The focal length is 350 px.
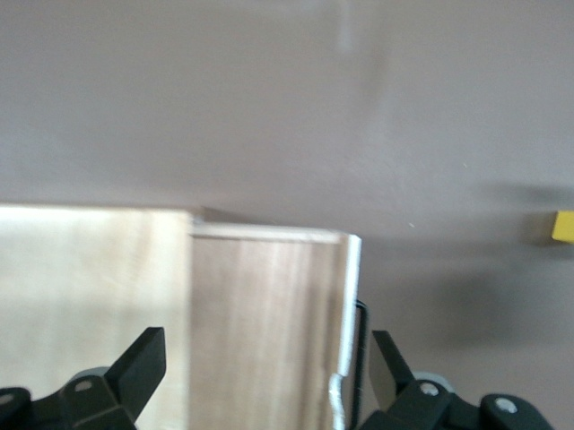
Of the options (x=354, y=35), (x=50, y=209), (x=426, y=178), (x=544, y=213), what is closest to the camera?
(x=50, y=209)

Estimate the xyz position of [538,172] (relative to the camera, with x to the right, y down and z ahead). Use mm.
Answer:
(424, -79, 587)

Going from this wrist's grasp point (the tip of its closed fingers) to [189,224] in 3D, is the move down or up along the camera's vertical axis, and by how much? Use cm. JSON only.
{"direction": "up", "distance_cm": 5.8}

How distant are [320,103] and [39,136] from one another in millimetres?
384

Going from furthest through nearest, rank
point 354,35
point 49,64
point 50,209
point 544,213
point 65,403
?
point 544,213, point 354,35, point 49,64, point 50,209, point 65,403

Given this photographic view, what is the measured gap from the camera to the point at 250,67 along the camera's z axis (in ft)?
1.620

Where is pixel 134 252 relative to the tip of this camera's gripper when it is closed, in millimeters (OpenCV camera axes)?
(-115, -35, 116)

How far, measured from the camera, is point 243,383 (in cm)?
34.7

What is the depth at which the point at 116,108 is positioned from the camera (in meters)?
0.465

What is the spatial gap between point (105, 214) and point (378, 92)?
42.5 cm

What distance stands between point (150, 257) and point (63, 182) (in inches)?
10.58

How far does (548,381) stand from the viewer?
0.613 m

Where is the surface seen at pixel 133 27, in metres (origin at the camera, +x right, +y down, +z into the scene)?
(-0.210, -0.258, 0.463)

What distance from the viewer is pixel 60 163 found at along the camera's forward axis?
0.456 m

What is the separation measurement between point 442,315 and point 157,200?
481mm

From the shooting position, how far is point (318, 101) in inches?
20.25

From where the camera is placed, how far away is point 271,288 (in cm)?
34.9

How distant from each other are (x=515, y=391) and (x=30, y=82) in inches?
34.90

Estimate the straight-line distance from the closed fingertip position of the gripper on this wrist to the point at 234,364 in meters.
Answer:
0.203

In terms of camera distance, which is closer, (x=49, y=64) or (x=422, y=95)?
(x=49, y=64)

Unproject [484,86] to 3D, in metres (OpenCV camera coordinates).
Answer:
(0.318, -0.216, 0.561)

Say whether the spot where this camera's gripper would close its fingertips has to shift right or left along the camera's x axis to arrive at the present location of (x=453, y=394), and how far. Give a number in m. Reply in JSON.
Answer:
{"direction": "right", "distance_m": 0.060}

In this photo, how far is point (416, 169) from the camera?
1.798 feet

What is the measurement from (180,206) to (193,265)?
0.179 m

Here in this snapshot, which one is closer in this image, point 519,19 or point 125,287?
point 125,287

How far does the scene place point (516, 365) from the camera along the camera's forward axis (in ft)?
1.969

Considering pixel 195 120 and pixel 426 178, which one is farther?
pixel 426 178
